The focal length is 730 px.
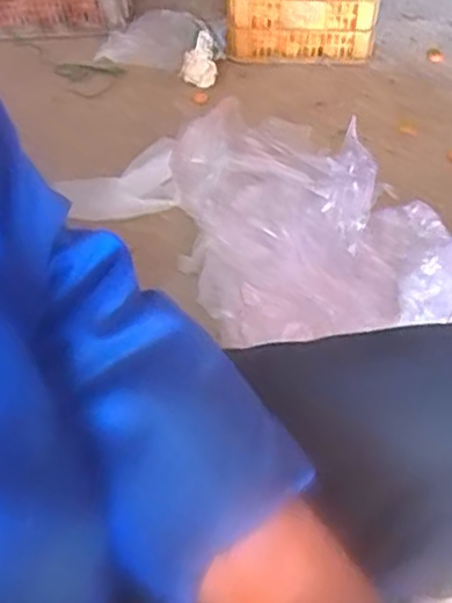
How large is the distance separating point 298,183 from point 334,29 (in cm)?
77.9

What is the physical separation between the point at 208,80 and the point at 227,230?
716mm

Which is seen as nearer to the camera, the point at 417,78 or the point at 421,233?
the point at 421,233

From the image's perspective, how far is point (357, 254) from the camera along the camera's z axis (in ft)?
3.325

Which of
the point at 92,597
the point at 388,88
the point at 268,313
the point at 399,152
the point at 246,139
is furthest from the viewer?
the point at 388,88

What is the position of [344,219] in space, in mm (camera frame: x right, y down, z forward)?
(165, -114, 1001)

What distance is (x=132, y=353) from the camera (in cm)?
38.2

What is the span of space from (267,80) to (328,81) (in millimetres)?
139

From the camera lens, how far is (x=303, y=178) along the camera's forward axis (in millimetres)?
948

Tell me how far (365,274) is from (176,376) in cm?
67.3

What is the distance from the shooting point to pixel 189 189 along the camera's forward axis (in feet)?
3.341

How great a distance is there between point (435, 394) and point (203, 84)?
131.9cm

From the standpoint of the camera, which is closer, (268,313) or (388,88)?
(268,313)

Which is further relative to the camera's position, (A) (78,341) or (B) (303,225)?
(B) (303,225)

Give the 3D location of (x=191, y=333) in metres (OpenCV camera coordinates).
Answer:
(-0.018, 0.017, 0.406)

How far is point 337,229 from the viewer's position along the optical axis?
1001 mm

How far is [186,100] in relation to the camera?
5.165ft

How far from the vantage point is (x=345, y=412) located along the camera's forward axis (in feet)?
1.542

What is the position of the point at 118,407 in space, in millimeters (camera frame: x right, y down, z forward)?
(-52, 51, 366)

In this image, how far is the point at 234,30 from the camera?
1.624 m

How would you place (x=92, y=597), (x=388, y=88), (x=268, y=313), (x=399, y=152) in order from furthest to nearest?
(x=388, y=88) > (x=399, y=152) > (x=268, y=313) > (x=92, y=597)

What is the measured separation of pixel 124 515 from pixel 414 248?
73.9 centimetres

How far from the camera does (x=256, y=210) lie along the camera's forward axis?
1031mm
